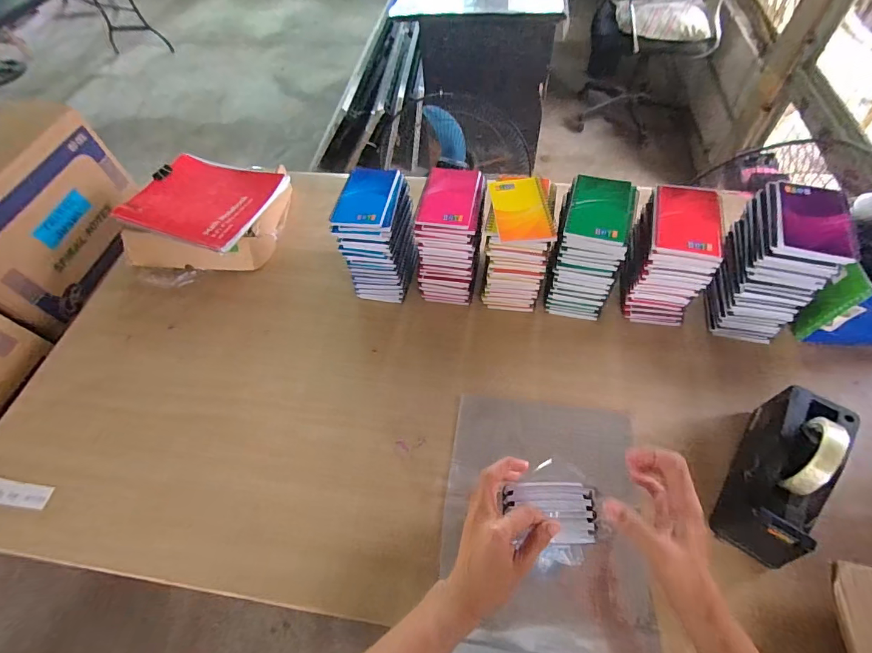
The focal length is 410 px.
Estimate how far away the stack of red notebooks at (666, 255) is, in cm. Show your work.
Edges: (672, 185), (672, 325)
True size ≈ 22.1 cm
Size in pixels = 325 − 185 = 140 px
Distance from the camera = focal length × true size ÷ size in pixels = 410 × 22.1 ÷ 140 = 64.7 cm
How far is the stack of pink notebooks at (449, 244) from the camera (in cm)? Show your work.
Edges: (452, 169), (441, 303)
True size ≈ 23.0 cm
Size in pixels = √((452 − 441)² + (303 − 169)²) = 134 px
Distance from the camera = focal length × true size ÷ size in pixels = 410 × 23.0 ÷ 134 = 70.4 cm
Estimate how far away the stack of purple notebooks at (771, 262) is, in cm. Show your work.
Edges: (707, 325), (844, 194)
True size ≈ 29.2 cm
Size in pixels = √((844 − 707)² + (325 − 194)²) = 190 px
Distance from the camera = focal length × true size ÷ size in pixels = 410 × 29.2 ÷ 190 = 63.0 cm
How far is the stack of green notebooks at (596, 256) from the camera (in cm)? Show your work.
Edges: (604, 178), (575, 318)
True size ≈ 23.1 cm
Size in pixels = √((604 − 575)² + (318 − 178)²) = 143 px
Distance from the camera = focal length × true size ÷ size in pixels = 410 × 23.1 ÷ 143 = 66.2 cm
